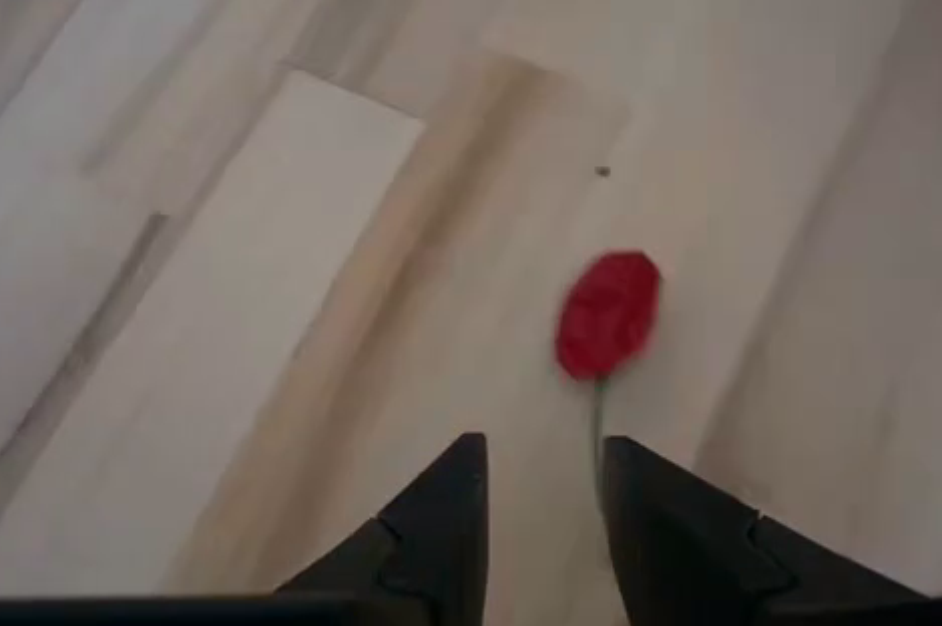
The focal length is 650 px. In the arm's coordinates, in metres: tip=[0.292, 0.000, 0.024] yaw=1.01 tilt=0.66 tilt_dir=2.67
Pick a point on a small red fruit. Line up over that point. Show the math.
Small red fruit: pixel (609, 309)
Going straight down, the gripper lands at: (544, 493)
Gap right in the picture ≈ 0.016 m
Gap up in the picture ≈ 0.040 m
Picture right, in the arm's axes = (cos(yaw), sin(yaw)) = (cos(1.01), sin(1.01)) = (0.532, 0.847)
Picture up, in the arm's axes = (-sin(yaw), cos(yaw)) = (-0.847, 0.532)
Move = gap right × picture right + gap up × picture up = 0.016 × (0.532, 0.847) + 0.040 × (-0.847, 0.532) = (-0.025, 0.035) m
New position = tip + move = (0.292, 0.000) + (-0.025, 0.035) = (0.267, 0.035) m
Length of the move = √((-0.025)² + 0.035²) = 0.043 m
Lined up to begin with (within 0.02 m)? 0.043 ≥ 0.02, so no
